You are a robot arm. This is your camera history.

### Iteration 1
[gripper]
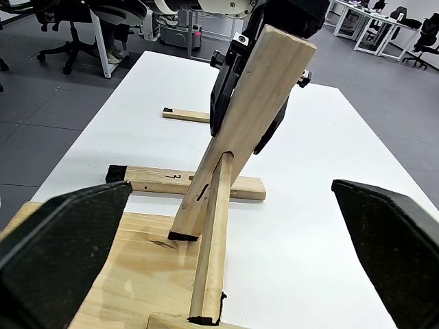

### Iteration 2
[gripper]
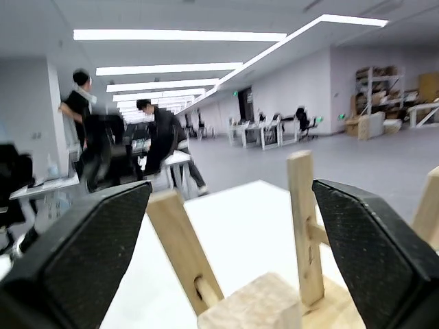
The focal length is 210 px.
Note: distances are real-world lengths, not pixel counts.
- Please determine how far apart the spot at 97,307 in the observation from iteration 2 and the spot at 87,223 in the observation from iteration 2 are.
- 0.027m
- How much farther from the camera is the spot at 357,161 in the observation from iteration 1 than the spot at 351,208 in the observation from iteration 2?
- 0.405m
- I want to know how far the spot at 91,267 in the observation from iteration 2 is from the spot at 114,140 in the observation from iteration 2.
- 0.196m
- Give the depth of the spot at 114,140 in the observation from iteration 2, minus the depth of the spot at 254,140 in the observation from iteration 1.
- 0.048m
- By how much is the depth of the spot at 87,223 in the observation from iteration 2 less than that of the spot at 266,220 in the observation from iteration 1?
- 0.265m
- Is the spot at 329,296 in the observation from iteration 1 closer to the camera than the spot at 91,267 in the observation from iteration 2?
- No
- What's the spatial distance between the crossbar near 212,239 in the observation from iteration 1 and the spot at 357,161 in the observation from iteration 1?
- 0.475m
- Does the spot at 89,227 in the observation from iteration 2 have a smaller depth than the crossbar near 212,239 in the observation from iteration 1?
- Yes
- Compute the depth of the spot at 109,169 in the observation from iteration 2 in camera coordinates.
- 0.223m
